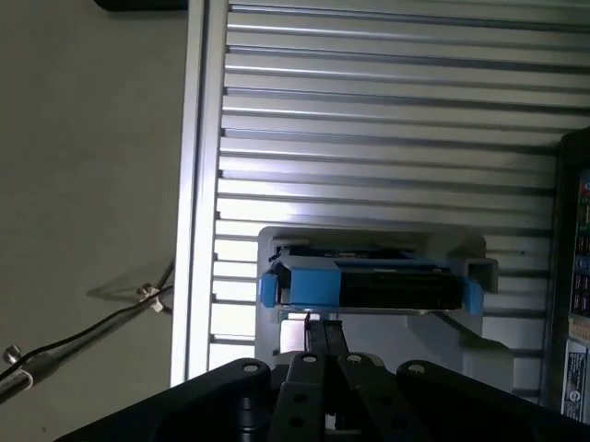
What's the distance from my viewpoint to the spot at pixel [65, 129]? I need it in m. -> approx. 1.143 meters
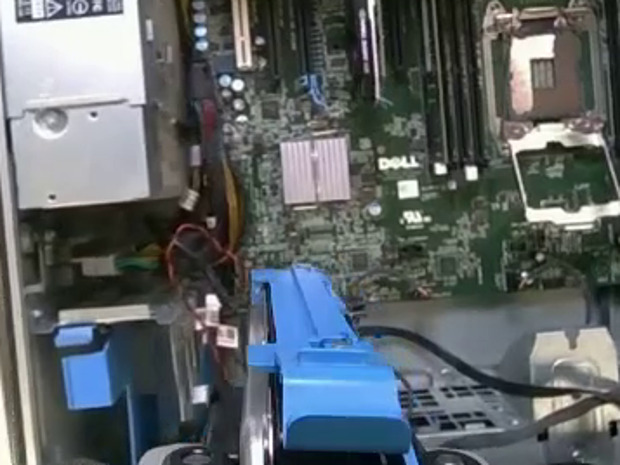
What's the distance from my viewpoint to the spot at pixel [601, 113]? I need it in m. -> approx. 0.472 meters
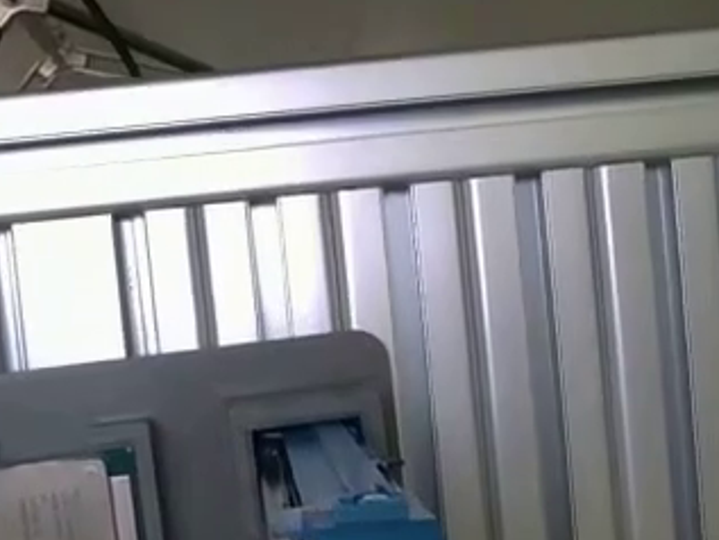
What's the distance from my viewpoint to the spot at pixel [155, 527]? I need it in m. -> approx. 0.240 meters
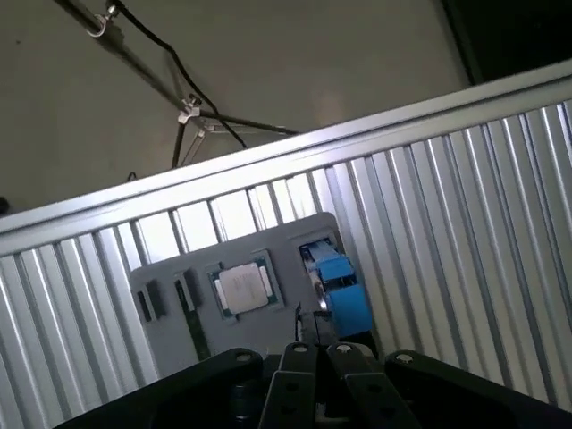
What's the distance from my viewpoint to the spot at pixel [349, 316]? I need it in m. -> approx. 0.191 meters
